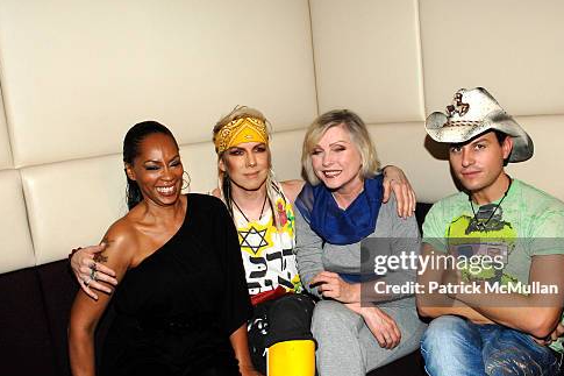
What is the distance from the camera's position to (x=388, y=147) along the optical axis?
306cm

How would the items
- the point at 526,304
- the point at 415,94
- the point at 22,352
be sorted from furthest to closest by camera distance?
1. the point at 415,94
2. the point at 22,352
3. the point at 526,304

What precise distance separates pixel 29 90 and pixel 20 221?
538 millimetres

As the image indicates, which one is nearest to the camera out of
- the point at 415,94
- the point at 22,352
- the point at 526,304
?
the point at 526,304

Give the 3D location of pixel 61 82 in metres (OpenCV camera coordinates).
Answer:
(-0.93, -0.44, 2.57)

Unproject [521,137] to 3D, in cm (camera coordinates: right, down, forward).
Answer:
(92, -19, 230)

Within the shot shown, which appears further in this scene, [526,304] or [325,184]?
[325,184]

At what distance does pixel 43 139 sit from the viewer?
100 inches

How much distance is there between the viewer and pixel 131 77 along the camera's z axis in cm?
275

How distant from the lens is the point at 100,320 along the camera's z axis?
8.07 feet

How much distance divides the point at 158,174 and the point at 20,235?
678 mm

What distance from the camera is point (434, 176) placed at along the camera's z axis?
2.84 m

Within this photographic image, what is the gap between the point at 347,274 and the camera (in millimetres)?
2518

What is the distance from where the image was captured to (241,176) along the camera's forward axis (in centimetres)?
257

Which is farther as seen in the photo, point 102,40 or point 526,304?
point 102,40

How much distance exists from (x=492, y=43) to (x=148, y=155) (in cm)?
147

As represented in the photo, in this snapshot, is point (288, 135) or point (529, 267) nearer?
point (529, 267)

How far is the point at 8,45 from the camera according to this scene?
2.45 m

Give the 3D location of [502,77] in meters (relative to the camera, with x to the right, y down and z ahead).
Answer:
(0.91, -0.46, 2.48)

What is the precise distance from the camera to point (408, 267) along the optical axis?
2.45 meters

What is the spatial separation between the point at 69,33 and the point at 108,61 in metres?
0.20

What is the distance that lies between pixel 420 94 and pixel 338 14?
0.68 meters

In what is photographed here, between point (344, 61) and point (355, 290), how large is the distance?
1.38m
